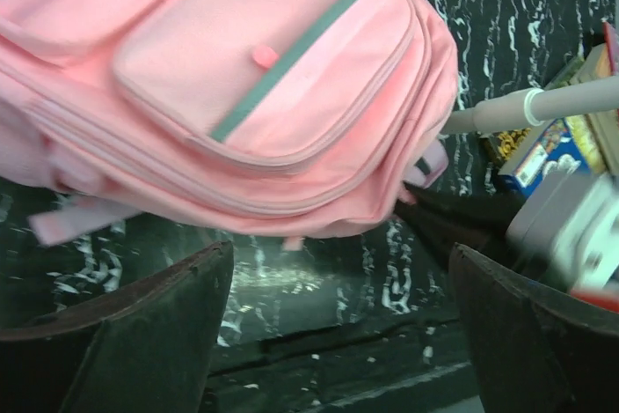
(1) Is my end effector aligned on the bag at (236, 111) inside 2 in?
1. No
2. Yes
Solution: 1.
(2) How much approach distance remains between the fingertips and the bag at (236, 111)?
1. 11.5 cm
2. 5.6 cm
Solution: 1.
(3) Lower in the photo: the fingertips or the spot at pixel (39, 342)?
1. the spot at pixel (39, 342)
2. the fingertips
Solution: 1.
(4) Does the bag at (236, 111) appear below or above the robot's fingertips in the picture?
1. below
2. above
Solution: 2.
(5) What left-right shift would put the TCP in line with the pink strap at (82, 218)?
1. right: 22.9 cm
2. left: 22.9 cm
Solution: 2.
